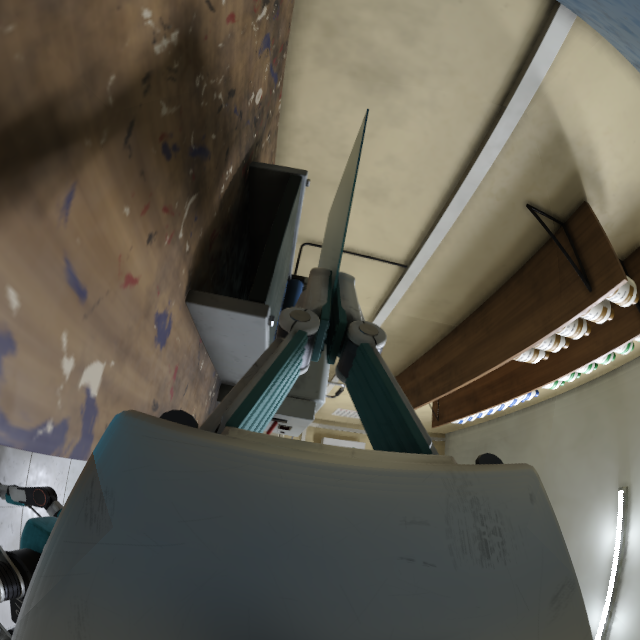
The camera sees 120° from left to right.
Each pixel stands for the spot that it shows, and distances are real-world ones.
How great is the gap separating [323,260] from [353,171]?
120mm

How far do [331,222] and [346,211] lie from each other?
0.116m

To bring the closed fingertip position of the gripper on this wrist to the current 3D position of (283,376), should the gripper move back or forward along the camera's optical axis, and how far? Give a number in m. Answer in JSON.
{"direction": "back", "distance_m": 0.072}

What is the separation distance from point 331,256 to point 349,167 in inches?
2.67

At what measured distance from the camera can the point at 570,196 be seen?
0.553m

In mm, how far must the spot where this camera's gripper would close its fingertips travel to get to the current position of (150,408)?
218

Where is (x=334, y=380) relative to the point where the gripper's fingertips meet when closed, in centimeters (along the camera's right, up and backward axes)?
(8.8, -39.8, -176.0)

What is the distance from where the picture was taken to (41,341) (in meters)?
0.108

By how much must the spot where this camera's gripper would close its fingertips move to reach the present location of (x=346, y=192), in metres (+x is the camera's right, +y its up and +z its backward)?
(0.012, 0.071, -0.014)

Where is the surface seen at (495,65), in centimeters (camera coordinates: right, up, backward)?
(32.6, 47.2, -36.1)

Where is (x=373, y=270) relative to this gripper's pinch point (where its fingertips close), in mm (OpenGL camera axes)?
(167, 148, -796)

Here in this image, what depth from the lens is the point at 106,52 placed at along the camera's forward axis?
8.4 centimetres

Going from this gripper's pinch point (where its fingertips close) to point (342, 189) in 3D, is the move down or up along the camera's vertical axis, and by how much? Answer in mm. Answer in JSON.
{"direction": "up", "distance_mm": 91}

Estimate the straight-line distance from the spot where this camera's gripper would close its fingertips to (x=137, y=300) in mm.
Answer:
152

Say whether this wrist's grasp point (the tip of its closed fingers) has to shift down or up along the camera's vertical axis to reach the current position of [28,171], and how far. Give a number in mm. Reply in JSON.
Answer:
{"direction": "up", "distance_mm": 51}

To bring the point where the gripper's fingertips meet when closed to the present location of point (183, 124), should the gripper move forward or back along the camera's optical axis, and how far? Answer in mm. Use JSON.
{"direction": "forward", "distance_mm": 27}

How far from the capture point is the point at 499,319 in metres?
0.900

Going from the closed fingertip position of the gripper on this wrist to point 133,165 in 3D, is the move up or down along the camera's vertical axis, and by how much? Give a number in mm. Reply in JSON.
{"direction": "up", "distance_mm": 89}

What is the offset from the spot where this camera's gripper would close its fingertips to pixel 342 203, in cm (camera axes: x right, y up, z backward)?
(1.0, 6.9, -2.8)

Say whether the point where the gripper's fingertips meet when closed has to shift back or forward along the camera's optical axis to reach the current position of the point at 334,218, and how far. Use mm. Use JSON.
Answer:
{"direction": "forward", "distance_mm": 76}
